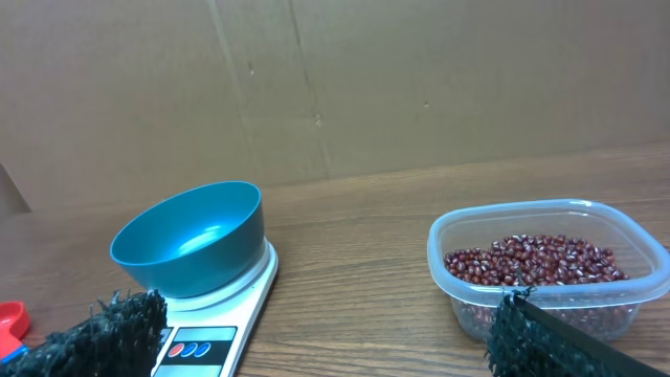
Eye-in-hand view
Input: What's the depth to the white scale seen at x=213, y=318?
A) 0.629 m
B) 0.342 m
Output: B
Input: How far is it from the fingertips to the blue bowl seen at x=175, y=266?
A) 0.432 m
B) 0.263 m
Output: B
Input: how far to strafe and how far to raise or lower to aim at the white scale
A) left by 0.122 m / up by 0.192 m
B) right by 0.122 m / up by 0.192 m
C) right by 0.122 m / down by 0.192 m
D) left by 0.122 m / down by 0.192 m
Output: D
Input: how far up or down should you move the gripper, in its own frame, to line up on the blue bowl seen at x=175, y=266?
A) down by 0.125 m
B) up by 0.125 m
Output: A
